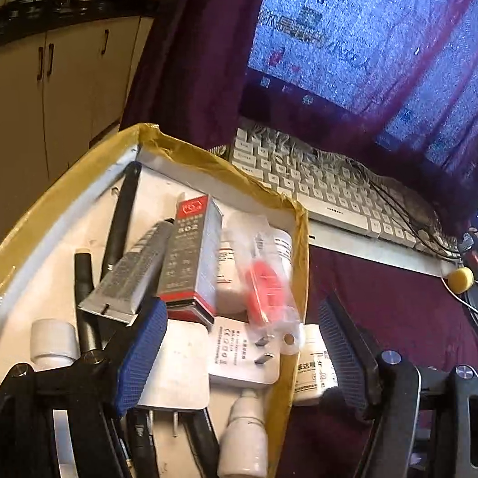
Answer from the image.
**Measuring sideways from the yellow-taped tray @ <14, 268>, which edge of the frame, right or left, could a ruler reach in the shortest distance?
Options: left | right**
left

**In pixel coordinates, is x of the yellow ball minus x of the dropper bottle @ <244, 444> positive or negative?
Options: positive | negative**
positive

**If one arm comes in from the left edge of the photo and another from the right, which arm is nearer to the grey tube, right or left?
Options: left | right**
left

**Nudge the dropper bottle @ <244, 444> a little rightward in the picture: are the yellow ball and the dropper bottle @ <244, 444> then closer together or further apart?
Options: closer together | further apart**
closer together

